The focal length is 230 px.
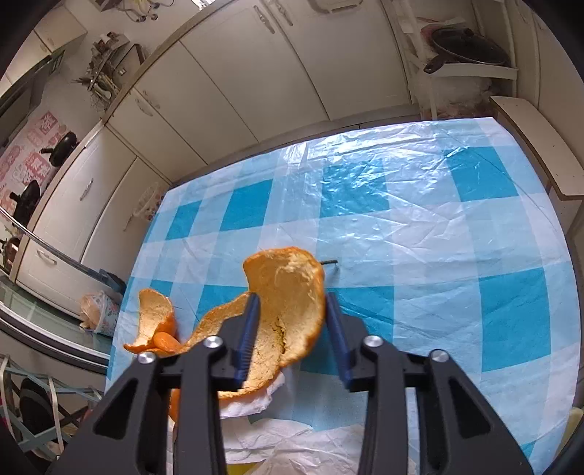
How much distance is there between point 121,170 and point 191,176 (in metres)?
0.469

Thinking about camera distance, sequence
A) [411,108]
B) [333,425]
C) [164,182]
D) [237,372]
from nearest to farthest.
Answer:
[237,372] → [333,425] → [411,108] → [164,182]

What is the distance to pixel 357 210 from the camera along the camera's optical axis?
6.60 inches

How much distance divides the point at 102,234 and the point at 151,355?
1.267 m

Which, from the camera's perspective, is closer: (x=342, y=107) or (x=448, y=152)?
(x=448, y=152)

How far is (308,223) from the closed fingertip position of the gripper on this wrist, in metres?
0.077

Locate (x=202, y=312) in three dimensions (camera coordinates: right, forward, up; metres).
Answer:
(-0.083, 0.189, -0.063)

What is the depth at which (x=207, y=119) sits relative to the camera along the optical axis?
909 millimetres

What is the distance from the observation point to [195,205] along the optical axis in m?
0.283

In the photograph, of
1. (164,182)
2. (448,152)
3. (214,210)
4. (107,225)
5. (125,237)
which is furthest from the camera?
(164,182)

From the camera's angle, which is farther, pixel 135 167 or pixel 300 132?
pixel 135 167

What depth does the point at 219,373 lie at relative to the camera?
0.214 feet

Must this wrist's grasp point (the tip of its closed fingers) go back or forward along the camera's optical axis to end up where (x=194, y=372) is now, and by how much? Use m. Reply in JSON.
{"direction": "back", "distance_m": 0.070}

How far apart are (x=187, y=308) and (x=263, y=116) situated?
3.085 feet

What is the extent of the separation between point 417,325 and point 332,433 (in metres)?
0.079

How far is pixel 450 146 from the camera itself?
0.493 ft

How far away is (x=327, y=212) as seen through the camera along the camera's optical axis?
0.180 meters

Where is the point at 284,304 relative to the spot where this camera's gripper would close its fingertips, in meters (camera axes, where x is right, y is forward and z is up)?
(-0.005, -0.009, 0.004)

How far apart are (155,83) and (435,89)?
3.732 ft

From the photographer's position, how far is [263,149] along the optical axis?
3.465 feet

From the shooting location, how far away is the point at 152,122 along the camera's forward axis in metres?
0.896

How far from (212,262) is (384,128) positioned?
22.3 cm

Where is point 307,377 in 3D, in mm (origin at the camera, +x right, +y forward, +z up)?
(10, 123, -83)

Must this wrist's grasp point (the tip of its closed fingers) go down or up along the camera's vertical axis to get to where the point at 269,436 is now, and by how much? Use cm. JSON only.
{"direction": "down", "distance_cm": 8.0}

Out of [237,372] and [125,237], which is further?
[125,237]

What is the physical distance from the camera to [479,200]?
12.0 centimetres

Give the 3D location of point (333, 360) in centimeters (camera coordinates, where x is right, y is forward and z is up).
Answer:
(2.5, 12.2, -7.1)
